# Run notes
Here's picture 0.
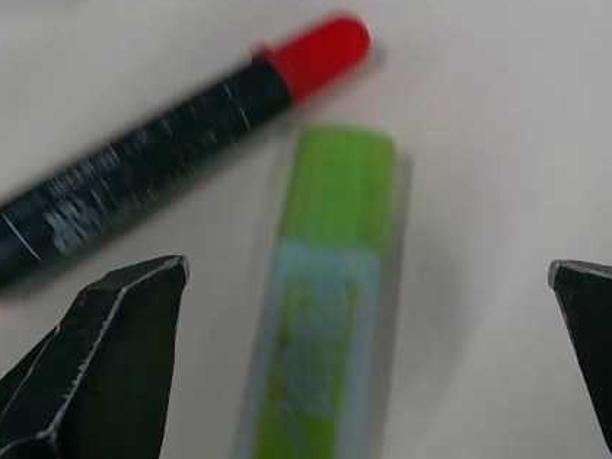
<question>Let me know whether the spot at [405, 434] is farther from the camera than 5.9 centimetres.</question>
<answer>yes</answer>
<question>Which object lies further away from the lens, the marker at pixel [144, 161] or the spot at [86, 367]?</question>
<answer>the marker at pixel [144, 161]</answer>
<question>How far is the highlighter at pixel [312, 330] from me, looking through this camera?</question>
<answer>13.1 centimetres</answer>
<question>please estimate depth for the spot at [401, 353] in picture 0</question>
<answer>13.4 centimetres</answer>
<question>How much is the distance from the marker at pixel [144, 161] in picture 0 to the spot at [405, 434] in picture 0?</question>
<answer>9.1 centimetres</answer>
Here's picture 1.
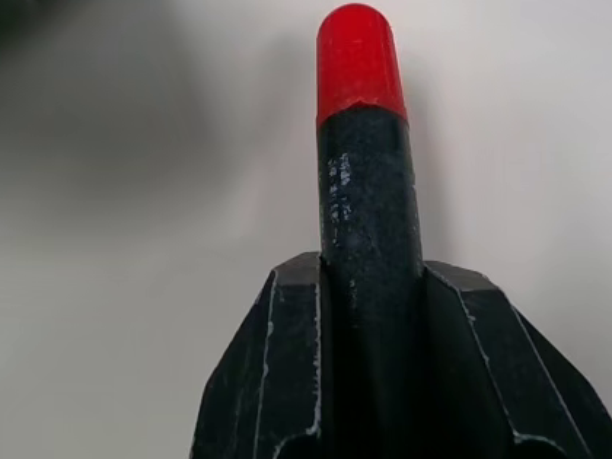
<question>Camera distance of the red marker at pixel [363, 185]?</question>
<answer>9.3 centimetres</answer>
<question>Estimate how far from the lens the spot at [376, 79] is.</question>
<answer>10.7 centimetres</answer>
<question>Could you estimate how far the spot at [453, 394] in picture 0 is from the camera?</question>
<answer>13.0 centimetres</answer>
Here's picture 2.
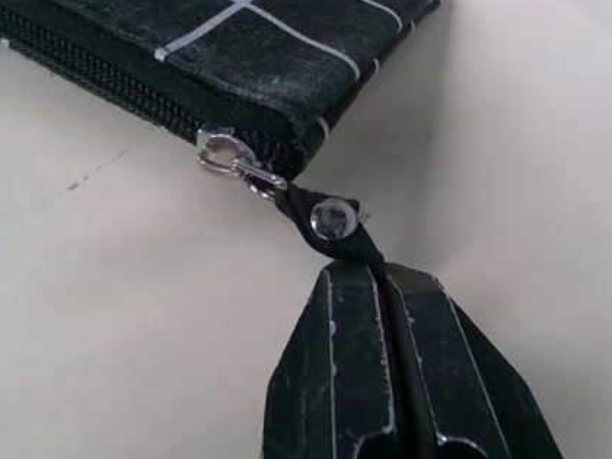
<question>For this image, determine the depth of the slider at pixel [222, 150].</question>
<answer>9.7 centimetres</answer>
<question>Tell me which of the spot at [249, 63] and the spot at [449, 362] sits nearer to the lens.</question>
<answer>the spot at [449, 362]</answer>
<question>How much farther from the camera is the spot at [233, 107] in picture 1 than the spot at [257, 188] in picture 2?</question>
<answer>5.0 centimetres</answer>
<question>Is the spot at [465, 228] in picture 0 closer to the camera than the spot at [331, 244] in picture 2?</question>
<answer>no</answer>
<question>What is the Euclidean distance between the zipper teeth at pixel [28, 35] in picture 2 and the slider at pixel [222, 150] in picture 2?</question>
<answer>4.5 centimetres</answer>
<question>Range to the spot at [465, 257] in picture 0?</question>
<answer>14.4 centimetres</answer>
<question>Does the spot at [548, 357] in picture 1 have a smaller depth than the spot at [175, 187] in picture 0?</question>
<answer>yes</answer>
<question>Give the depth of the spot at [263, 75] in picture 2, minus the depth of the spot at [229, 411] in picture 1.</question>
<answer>3.9 centimetres</answer>
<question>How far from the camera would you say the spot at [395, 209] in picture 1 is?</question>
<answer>9.1 centimetres</answer>
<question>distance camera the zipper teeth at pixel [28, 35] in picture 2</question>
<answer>10.7 centimetres</answer>
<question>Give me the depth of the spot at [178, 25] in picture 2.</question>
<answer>10.6 centimetres</answer>
